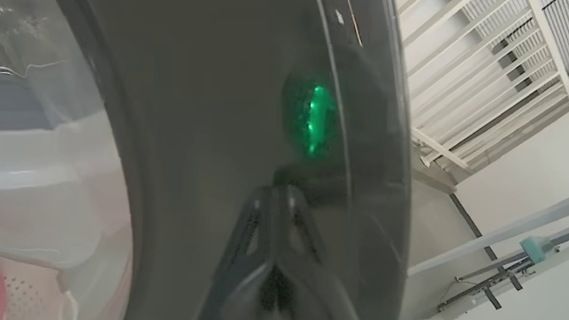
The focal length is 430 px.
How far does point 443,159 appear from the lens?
2.44 meters

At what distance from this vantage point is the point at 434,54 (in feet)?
6.59

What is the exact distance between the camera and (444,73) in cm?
210.5

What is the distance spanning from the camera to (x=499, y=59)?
2119mm

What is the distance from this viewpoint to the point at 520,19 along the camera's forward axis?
6.276 ft

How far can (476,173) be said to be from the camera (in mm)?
2491

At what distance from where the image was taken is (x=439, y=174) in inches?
95.61

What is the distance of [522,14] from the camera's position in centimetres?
189.0
